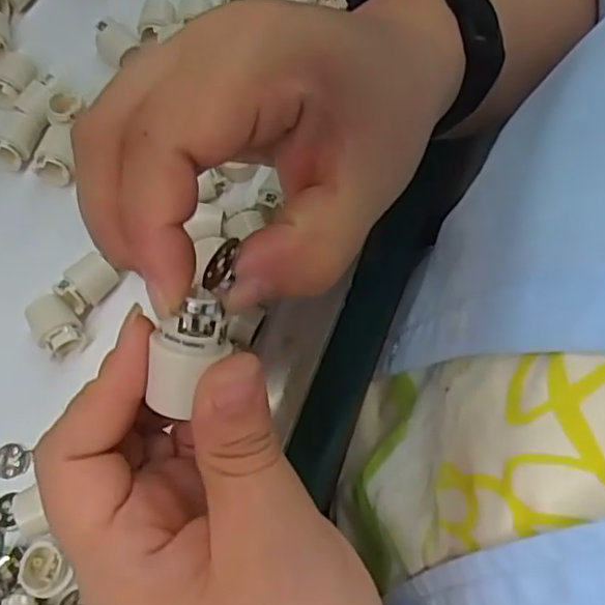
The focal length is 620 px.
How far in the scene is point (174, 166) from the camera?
13.8cm

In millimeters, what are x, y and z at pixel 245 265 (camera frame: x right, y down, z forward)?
(-14, -9, 152)

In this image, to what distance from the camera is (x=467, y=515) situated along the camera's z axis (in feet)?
0.59

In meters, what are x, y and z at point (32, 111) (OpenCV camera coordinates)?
(-0.143, -0.101, 0.320)

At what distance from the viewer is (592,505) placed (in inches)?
5.96

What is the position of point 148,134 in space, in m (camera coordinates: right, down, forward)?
(-0.034, -0.038, 0.137)

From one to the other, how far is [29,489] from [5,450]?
0.02m

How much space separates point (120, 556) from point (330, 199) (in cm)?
9.9

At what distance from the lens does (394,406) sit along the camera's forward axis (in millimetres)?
293

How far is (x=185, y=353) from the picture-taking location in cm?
15.5

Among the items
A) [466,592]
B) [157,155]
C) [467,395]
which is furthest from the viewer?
[467,395]

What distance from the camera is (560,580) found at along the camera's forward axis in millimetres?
147

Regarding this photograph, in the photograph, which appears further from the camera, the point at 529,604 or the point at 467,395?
the point at 467,395

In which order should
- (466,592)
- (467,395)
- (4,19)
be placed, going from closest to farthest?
(466,592)
(467,395)
(4,19)

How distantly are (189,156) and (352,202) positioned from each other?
0.152 ft

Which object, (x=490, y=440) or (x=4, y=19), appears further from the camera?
(x=4, y=19)

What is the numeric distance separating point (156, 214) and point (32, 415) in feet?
0.67

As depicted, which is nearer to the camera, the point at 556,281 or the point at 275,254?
the point at 275,254

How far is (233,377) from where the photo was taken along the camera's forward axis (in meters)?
0.16

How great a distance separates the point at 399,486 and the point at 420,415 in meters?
0.03

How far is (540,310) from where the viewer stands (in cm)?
18.3

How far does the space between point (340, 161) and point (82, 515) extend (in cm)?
10.8

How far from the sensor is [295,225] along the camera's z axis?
155 mm
